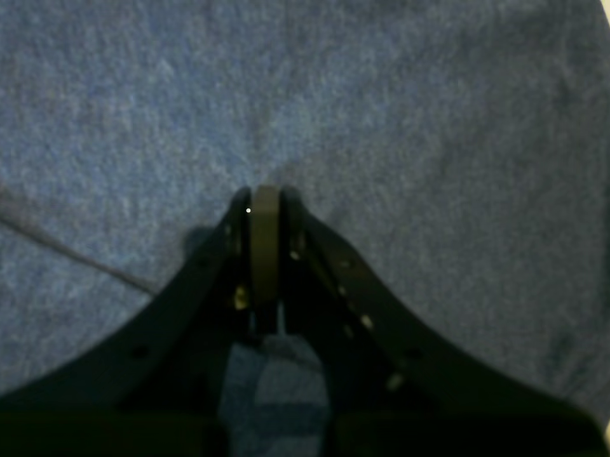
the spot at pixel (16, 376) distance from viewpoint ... 12 centimeters
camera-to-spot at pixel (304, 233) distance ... 10 centimeters
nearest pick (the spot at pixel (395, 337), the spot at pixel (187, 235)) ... The spot at pixel (395, 337)
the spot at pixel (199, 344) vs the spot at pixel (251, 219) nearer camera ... The spot at pixel (199, 344)
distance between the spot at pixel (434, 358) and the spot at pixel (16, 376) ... 15 centimeters
